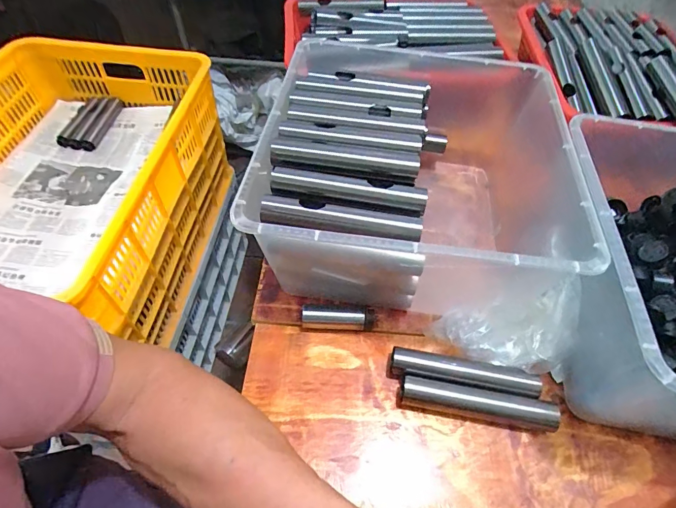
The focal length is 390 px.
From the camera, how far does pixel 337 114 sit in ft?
1.335

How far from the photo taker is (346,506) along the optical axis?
0.895 feet

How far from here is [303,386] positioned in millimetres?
380

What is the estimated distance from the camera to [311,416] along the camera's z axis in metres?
0.364

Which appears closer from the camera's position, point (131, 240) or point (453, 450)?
point (453, 450)

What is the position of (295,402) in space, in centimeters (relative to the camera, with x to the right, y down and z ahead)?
(-4.0, 14.0, 37.1)

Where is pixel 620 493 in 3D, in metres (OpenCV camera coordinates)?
(0.243, 0.205, 0.338)

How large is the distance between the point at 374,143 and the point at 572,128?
0.206 meters

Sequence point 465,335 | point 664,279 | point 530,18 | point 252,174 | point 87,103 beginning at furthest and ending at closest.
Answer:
1. point 87,103
2. point 530,18
3. point 664,279
4. point 465,335
5. point 252,174

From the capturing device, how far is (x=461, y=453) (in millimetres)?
352

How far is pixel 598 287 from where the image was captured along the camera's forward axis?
34.3 cm

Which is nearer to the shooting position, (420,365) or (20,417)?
(20,417)

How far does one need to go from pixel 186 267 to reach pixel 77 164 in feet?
0.983

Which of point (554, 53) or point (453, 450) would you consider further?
point (554, 53)

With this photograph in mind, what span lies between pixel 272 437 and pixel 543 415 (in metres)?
0.240

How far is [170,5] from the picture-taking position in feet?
3.705

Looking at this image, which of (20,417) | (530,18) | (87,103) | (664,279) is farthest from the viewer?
(87,103)

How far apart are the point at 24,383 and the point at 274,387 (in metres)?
0.195

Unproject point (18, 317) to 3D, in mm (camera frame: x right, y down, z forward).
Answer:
(-200, 40, 247)

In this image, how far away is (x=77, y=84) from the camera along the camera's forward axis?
34.69 inches

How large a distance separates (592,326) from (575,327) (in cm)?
1.4

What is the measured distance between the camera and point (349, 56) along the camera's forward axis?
1.699 ft

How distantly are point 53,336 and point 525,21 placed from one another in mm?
796
